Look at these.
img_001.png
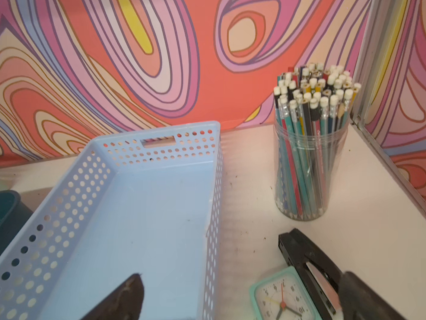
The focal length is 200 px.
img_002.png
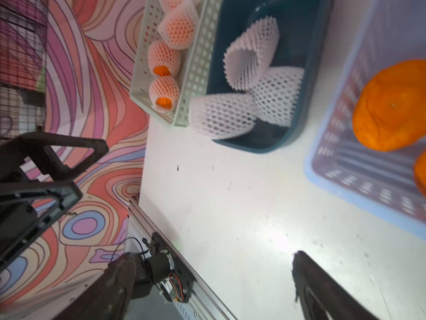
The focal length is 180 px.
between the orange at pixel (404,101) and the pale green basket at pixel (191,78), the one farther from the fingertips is the pale green basket.
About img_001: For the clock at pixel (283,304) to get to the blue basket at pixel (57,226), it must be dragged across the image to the left.
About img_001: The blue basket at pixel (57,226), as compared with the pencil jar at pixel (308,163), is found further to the left in the image.
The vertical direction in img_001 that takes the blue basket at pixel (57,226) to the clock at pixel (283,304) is down.
